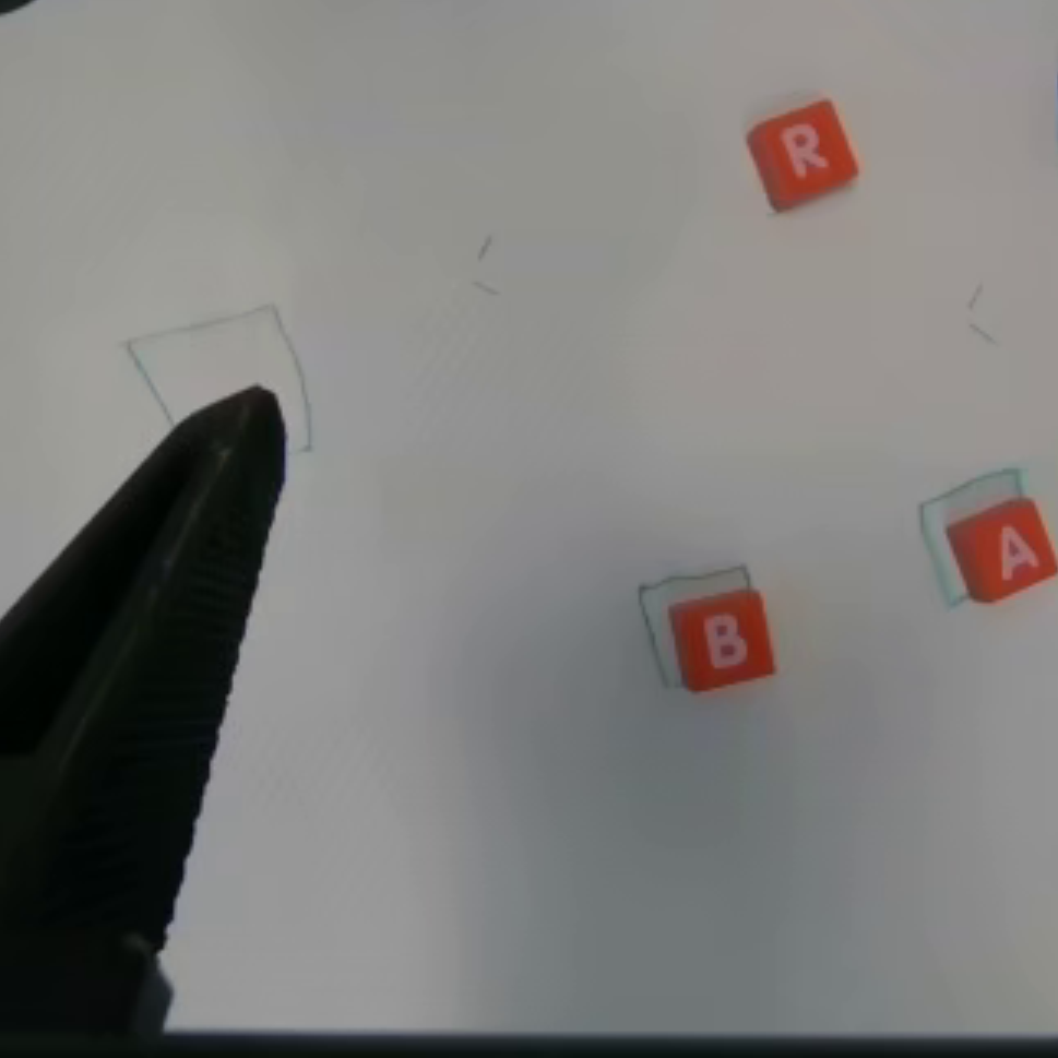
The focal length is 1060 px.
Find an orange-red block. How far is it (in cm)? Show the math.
Location: (997, 538)
Endpoints: (962, 567), (1047, 533)
Span in pixels = √((1047 − 962)² + (567 − 533)²) = 92 px
Actual span ≈ 3.3 cm
Depth = focal length × actual span / span in pixels = 1060 × 3.3 / 92 = 38.0 cm
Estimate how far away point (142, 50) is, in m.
0.350
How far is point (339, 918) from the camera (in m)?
0.346
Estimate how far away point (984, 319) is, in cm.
39.8
